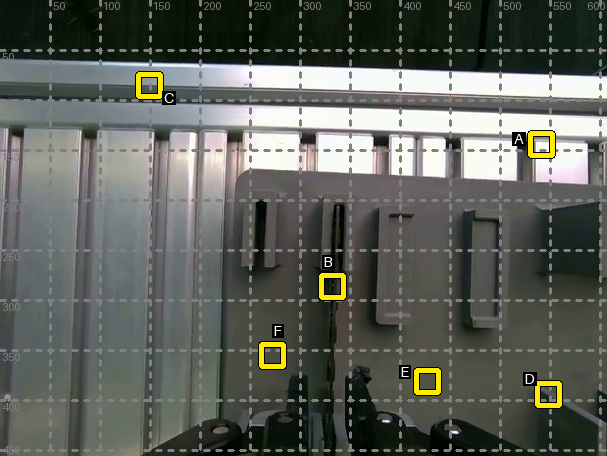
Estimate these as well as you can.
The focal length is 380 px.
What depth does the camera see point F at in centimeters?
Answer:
Around 19.3cm.
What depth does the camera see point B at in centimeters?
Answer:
Around 17.9cm.
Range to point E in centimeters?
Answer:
Around 19.3cm.
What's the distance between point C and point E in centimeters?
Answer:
Around 21.5cm.
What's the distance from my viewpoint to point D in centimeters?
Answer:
Around 18.5cm.
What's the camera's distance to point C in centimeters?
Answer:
Around 20.1cm.
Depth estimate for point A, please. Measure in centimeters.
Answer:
Around 20.4cm.
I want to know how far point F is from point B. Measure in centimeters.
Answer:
Around 5.0cm.
